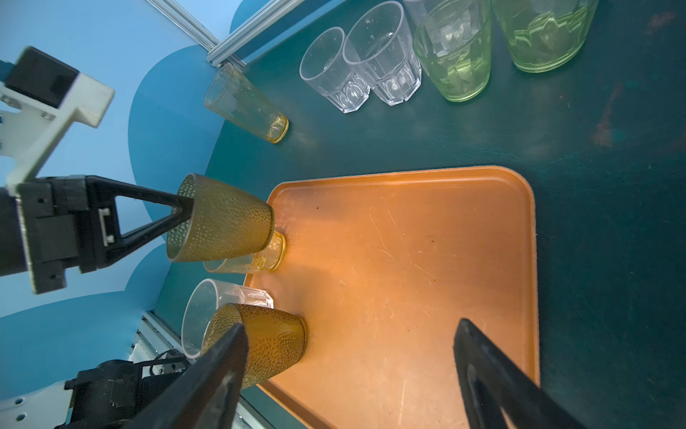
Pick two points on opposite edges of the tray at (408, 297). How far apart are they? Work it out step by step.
Real size ≈ 30.9 cm
Edge pixels: (274, 304), (537, 295)
Size in the image = √((537 - 274)² + (304 - 295)²) = 263 px
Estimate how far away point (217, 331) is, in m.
0.268
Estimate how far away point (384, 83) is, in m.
0.316
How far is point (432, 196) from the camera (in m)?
0.269
